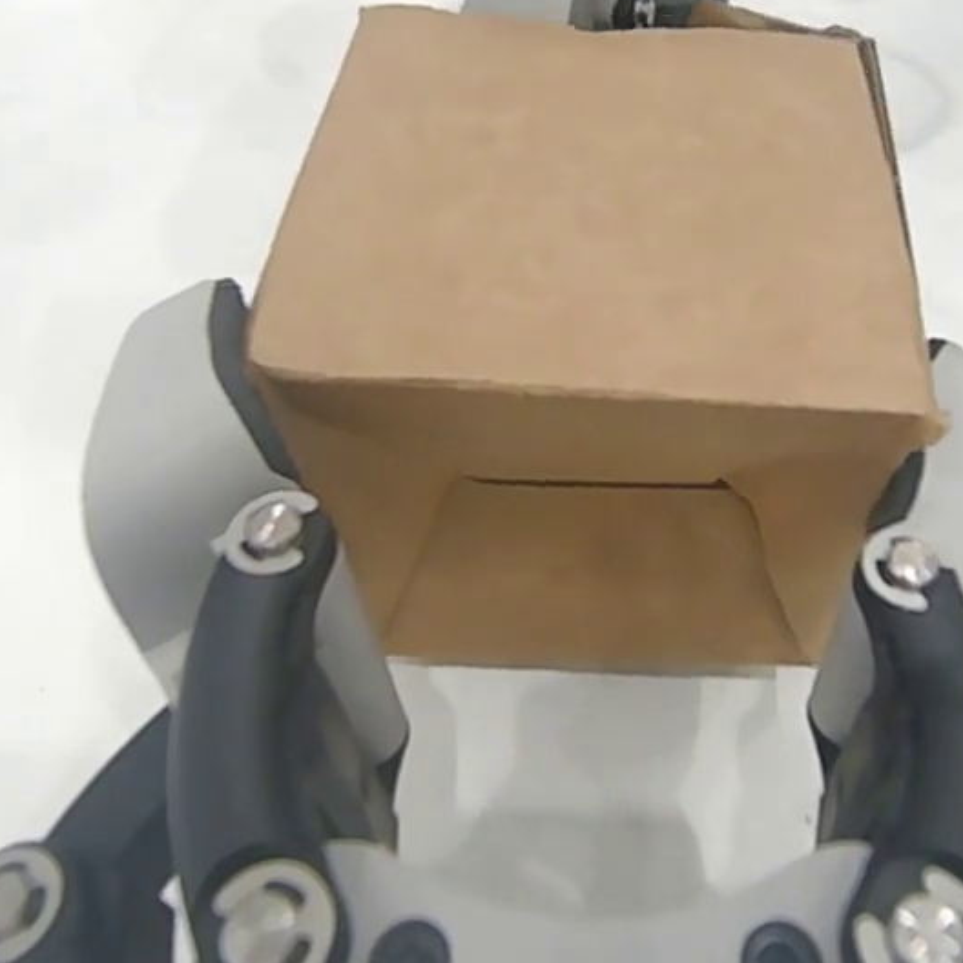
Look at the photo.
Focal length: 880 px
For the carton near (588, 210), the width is 3 inches.
